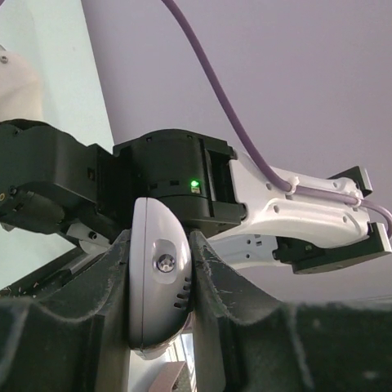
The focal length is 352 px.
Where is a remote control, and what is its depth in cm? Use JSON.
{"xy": [158, 286], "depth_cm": 10.3}
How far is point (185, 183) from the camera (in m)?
0.23
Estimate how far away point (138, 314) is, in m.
0.10
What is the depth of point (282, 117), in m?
0.79
